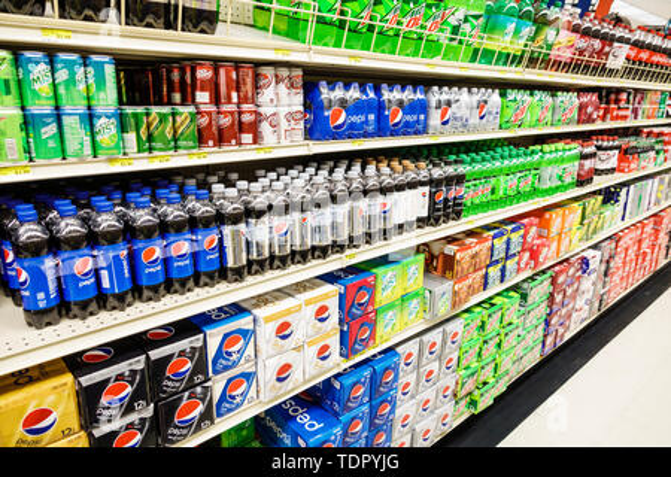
**Question:** How far off is the green can at (102, 81) from whoever took this picture? Round it.
**Answer:** 1.2 meters

**Question:** Range to point (199, 117)? Round it.
**Answer:** 1.4 meters

**Question:** depth of the soda can at (35, 79)
Round it.
**Answer:** 1.1 meters

**Question:** I'd like the distance from the camera to the soda bottle at (36, 270). Round it.
**Answer:** 1.2 meters

**Question:** Tell me how far it is between the green can at (102, 81) and the red can at (208, 127). Round it.
**Answer:** 0.3 meters

